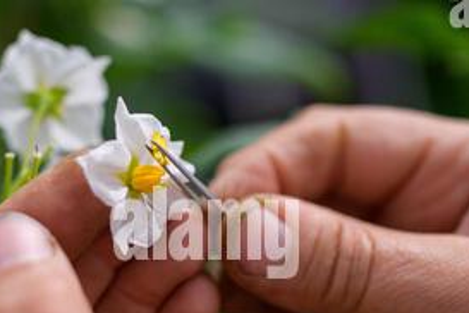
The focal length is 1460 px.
<question>How far from the camera would you say the white flower @ (133, 177) is? [inches] Reply in plain English.</question>
<answer>Roughly 12.1 in from the viewpoint.</answer>
<question>Guess how far the metal tweezers is from the lens. [inches] Reply in plain English.</question>
<answer>It's about 12.5 in away.</answer>
<question>Depth difference? the spot at (468, 191) vs. the spot at (389, 303). [inches] Reply in plain English.</question>
<answer>by 2.0 in</answer>
<question>Between the white flower @ (133, 177) and the spot at (389, 303), how far is it? [inches] Reply in plain English.</question>
<answer>They're about 2.7 in apart.</answer>
<question>From this vantage point, how far off is the spot at (79, 119)? [inches] Reply in plain English.</question>
<answer>The camera is 13.9 in from the spot at (79, 119).</answer>
<question>How far away from the viewer does the spot at (126, 174) sit? [inches] Reply in plain English.</question>
<answer>It's roughly 12.0 in from the lens.</answer>
<question>What's the as-the-crow-flies distance from the spot at (126, 174) to the metal tweezers @ (182, 176)? [inches] Reply in plain English.</question>
<answer>About 0.7 in apart.</answer>
